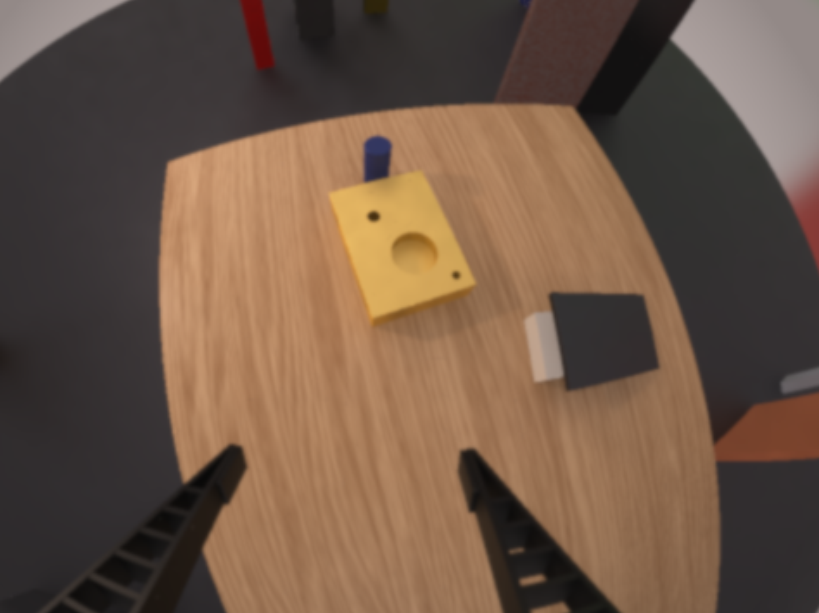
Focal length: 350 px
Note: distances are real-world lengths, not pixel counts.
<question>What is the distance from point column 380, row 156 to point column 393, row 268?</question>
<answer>11.8cm</answer>
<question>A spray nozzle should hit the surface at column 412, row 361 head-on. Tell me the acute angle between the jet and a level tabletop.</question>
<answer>90°</answer>
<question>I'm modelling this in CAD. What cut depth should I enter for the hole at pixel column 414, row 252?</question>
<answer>1.6cm</answer>
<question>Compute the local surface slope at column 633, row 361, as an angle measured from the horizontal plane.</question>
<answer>12°</answer>
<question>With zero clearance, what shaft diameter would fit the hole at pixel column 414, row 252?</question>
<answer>4.5cm</answer>
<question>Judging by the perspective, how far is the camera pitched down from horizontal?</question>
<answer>71°</answer>
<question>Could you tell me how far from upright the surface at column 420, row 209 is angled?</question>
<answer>90°</answer>
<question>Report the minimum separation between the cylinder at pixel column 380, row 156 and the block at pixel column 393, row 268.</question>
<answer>0.9cm</answer>
